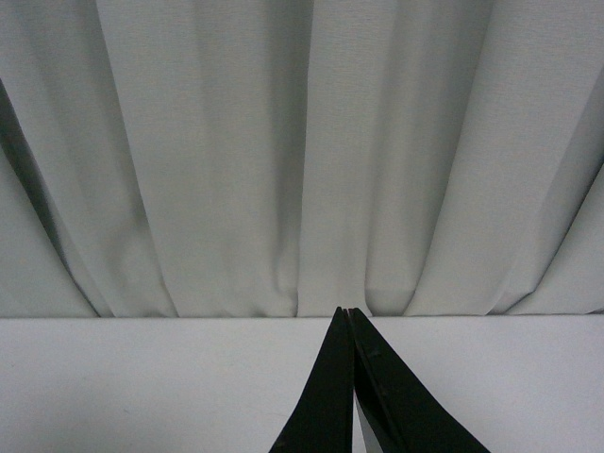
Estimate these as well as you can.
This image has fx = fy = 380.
Kindly provide the distance between pixel x=254, y=229 and pixel x=25, y=64. (in centimeters) Number only.
21.1
Quick one: pixel x=366, y=332 nearer the lens than pixel x=190, y=229?
yes
What's the depth to pixel x=558, y=309? (in centimeters) Number only.
44.6
